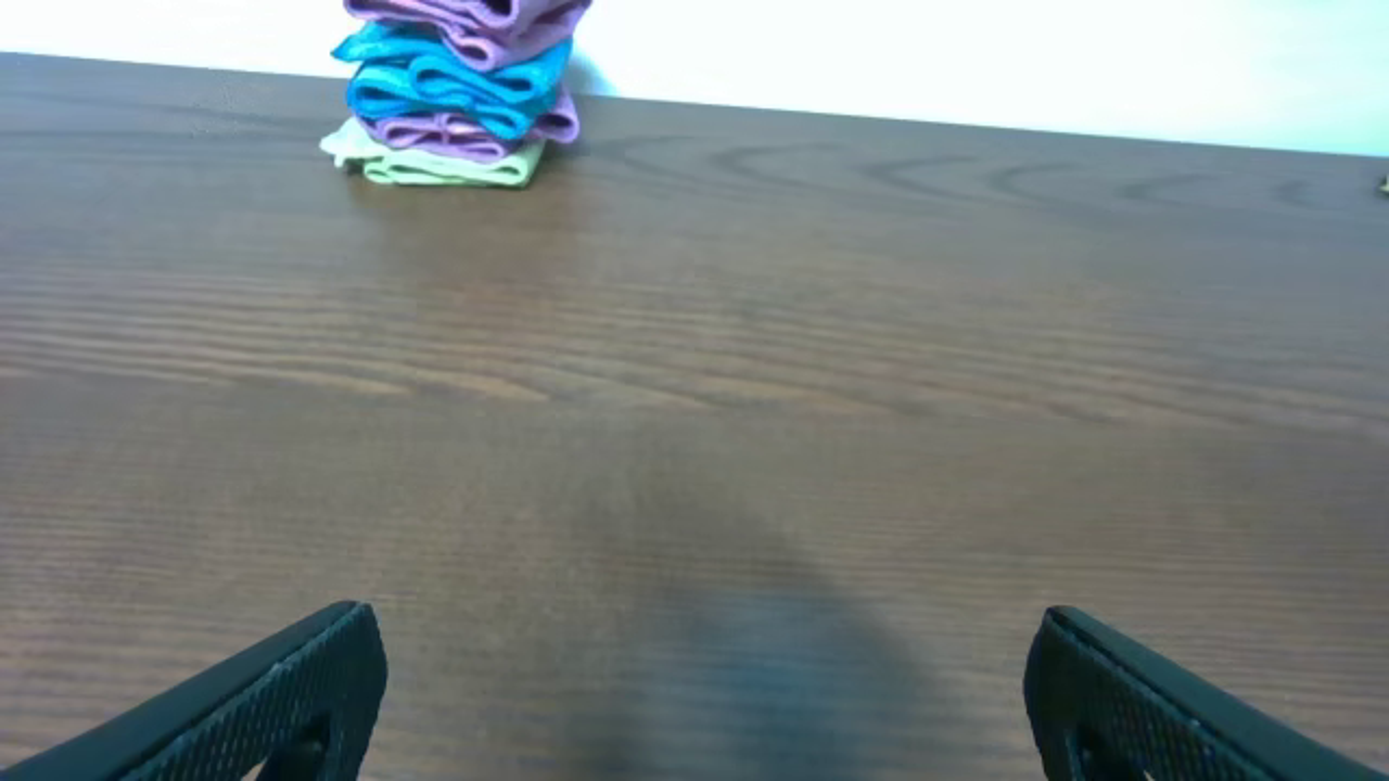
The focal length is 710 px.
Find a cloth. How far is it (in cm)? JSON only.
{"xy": [393, 165], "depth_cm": 43.7}
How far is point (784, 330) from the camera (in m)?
0.372
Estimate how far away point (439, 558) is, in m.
0.257
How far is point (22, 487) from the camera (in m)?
0.264
